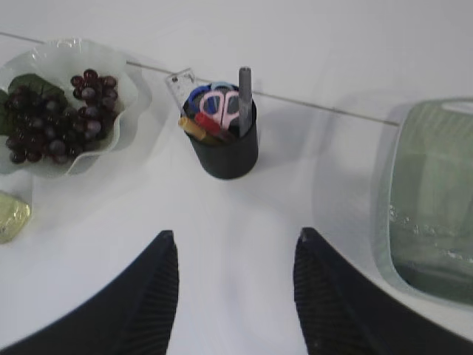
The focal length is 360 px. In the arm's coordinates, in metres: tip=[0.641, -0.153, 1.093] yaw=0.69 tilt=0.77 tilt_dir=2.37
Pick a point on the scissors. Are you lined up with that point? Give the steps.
Scissors: pixel (220, 116)
Going straight down, the gripper lands at: (261, 275)
Gap right in the image ≈ -0.036 m
Gap up in the image ≈ 0.164 m
Image right, in the arm's axes = (cos(yaw), sin(yaw)) = (cos(0.69), sin(0.69)) = (0.771, 0.637)
Image up, in the arm's axes = (-sin(yaw), cos(yaw)) = (-0.637, 0.771)
Move = gap right × image right + gap up × image up = -0.036 × (0.771, 0.637) + 0.164 × (-0.637, 0.771) = (-0.132, 0.104) m
Target = tip + move = (0.641, -0.153) + (-0.132, 0.104) = (0.509, -0.049) m
Length of the move = √((-0.132)² + 0.104²) = 0.168 m
Lined up (within 0.02 m)? 0.168 ≥ 0.02, so no
